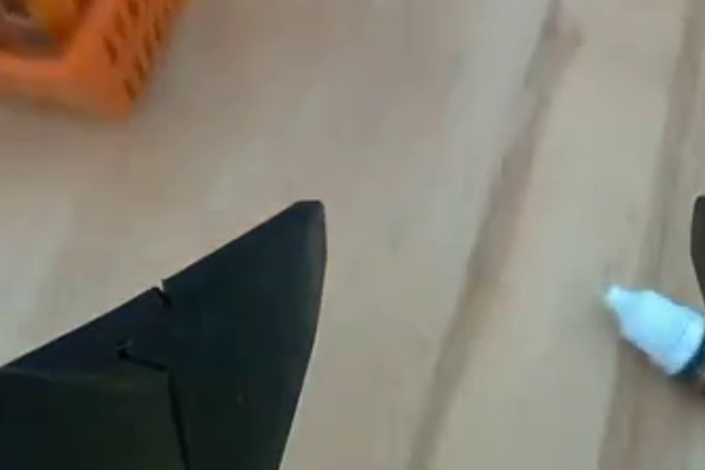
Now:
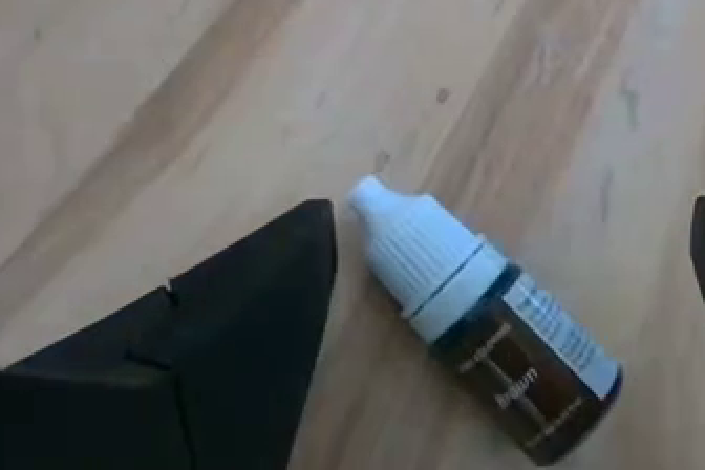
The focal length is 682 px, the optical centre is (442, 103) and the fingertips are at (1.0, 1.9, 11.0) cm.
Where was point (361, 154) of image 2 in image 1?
[597, 269]
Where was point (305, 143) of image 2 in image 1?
[564, 270]
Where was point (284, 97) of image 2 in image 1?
[542, 240]
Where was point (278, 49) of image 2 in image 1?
[531, 214]
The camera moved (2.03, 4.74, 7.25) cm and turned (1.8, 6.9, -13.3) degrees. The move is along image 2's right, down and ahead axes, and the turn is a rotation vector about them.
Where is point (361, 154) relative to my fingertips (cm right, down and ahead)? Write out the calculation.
Same point in image 1: (597, 269)
Lens distortion: small
Without the rotation = (597, 269) rotated by (-1.8, -6.9, 13.3) degrees = (470, 310)
Disparity in y = 310 - 154 = 156 px
Pixels from centre = 310 - 103 = 207 px
Depth = (focal length * move down - pixels from centre * move ahead) / disparity = (682 * 4.74 - 207 * 7.25) / 156 = (3232.68 - 1500.75) / 156 = 1731.93 / 156 = 11.1 cm
Right of the camera = (x - centre x) * depth / focal length = (361 - 442) * 11.1 / 682 = -1.3 cm
Down from the camera = (y - centre y) * depth / focal length = (154 - 103) * 11.1 / 682 = 0.8 cm
From the fingertips = (right, down, depth) - fingertips = (-1.3, 0.8, 11.1) - (1.0, 1.9, 11.0) = (-2.3, -1.1, 0.1) cm
Between the fingers? maybe
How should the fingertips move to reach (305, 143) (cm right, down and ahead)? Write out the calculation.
Same point in image 1: (564, 270)
Lens distortion: small
Without the rotation = (564, 270) rotated by (-1.8, -6.9, 13.3) degrees = (438, 305)
Disparity in y = 305 - 143 = 162 px
Pixels from centre = 305 - 103 = 202 px
Depth = (focal length * move down - pixels from centre * move ahead) / disparity = (682 * 4.74 - 202 * 7.25) / 162 = (3232.68 - 1464.5) / 162 = 1768.18 / 162 = 10.9 cm
Right of the camera = (x - centre x) * depth / focal length = (305 - 442) * 10.9 / 682 = -2.2 cm
Down from the camera = (y - centre y) * depth / focal length = (143 - 103) * 10.9 / 682 = 0.6 cm
From the fingertips = (right, down, depth) - fingertips = (-2.2, 0.6, 10.9) - (1.0, 1.9, 11.0) = (-3.2, -1.3, -0.1) cm
Between the fingers? maybe
